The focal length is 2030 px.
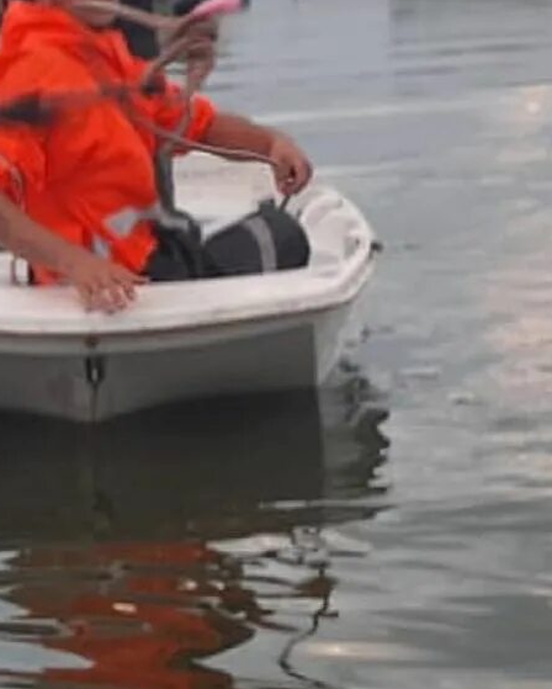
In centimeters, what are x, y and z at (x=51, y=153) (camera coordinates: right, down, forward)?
(-61, -51, 548)

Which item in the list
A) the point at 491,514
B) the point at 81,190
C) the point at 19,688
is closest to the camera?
the point at 19,688

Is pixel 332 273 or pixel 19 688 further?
pixel 332 273

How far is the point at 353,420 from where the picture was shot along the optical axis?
225 inches

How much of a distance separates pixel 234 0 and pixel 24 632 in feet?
6.36

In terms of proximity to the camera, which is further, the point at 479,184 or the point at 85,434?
the point at 479,184

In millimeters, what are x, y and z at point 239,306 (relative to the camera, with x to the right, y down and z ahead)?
(-92, -96, 5136)

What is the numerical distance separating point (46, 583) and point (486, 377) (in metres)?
2.06

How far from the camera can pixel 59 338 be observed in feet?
16.5

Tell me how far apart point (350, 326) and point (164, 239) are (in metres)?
1.41

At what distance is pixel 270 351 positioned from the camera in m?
5.49

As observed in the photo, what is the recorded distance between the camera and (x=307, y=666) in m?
3.87

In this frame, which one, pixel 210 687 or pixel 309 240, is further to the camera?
pixel 309 240

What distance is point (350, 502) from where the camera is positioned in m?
4.96

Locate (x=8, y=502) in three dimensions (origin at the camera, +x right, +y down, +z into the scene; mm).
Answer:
(-673, 396, 5070)

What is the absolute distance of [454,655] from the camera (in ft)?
12.7

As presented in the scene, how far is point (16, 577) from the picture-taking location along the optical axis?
4.49 m

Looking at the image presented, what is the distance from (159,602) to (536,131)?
8.06 metres

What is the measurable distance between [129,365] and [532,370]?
1422 mm

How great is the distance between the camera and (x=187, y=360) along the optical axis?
5.33m

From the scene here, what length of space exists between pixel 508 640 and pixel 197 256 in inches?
84.0

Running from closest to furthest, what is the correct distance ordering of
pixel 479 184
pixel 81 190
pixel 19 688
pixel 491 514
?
1. pixel 19 688
2. pixel 491 514
3. pixel 81 190
4. pixel 479 184

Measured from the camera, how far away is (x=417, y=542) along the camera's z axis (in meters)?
4.58
